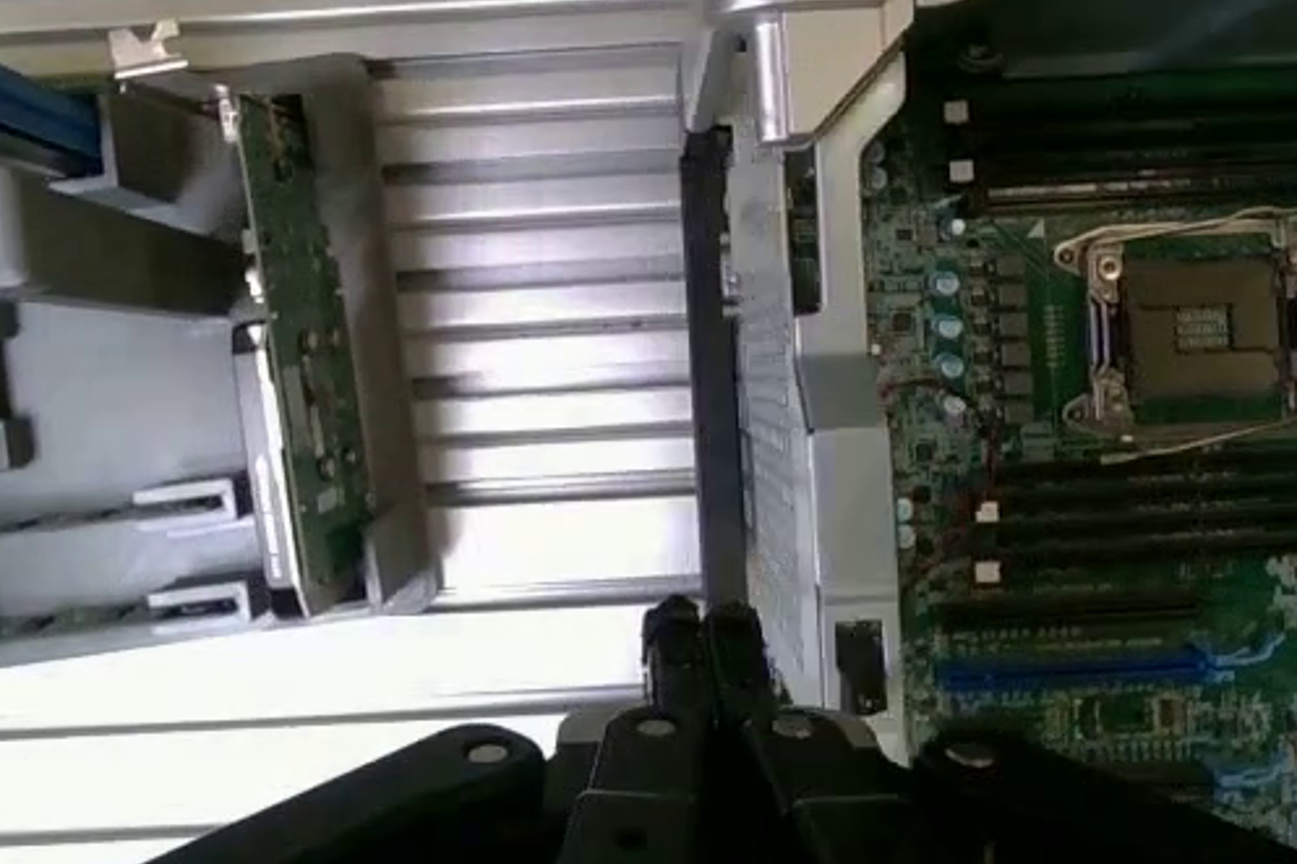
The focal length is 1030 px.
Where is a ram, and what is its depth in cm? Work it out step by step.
Pixel: (306, 361)
Edges: (257, 100), (330, 606)
Apparent span = √((330 − 257)² + (606 − 100)²) = 511 px
Physical span ≈ 15.7 cm
Depth = focal length × physical span ÷ apparent span = 1030 × 15.7 ÷ 511 = 31.6 cm
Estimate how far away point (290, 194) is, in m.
0.327
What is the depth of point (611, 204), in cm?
38.0
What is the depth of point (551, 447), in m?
0.380
